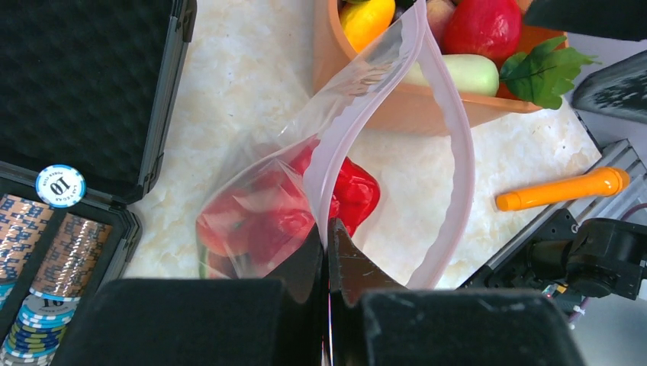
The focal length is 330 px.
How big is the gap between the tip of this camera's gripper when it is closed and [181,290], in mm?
117

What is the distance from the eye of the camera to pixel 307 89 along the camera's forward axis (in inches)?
17.78

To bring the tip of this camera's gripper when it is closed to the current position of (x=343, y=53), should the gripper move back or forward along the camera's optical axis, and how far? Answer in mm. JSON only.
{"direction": "forward", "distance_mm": 136}

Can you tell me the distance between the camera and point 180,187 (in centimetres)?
38.7

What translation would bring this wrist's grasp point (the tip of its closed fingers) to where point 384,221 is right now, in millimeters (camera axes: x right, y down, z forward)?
(76, 33, 300)

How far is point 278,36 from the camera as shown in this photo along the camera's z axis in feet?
1.49

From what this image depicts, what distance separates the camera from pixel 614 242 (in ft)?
1.22

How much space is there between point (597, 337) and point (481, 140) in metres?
0.35

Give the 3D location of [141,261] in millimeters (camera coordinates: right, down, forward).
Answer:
(-208, 87, 363)

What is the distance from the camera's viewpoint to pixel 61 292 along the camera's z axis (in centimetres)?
28.3

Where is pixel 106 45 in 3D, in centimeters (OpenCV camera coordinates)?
(-18.7, -11.6, 27.5)

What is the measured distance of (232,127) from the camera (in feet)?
1.36

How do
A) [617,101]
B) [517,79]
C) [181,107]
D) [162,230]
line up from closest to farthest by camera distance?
[617,101] → [517,79] → [162,230] → [181,107]

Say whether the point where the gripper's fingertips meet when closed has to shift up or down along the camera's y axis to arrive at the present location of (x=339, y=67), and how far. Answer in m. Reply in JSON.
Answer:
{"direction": "up", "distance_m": 0.129}

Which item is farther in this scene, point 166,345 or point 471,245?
point 471,245

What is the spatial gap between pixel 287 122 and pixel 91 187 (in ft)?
0.75

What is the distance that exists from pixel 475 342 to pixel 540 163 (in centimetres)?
61.5

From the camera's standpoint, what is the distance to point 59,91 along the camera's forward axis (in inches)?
11.42

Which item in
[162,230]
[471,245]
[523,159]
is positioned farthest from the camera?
[523,159]

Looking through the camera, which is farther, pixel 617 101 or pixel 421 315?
pixel 617 101

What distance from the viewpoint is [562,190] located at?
0.50 metres

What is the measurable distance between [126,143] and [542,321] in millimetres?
358

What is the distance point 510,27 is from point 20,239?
19.93 inches

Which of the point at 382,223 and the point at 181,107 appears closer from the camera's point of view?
the point at 181,107

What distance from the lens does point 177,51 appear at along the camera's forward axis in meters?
0.27

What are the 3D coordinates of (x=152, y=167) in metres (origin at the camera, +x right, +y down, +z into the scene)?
(-0.171, -0.015, 0.319)
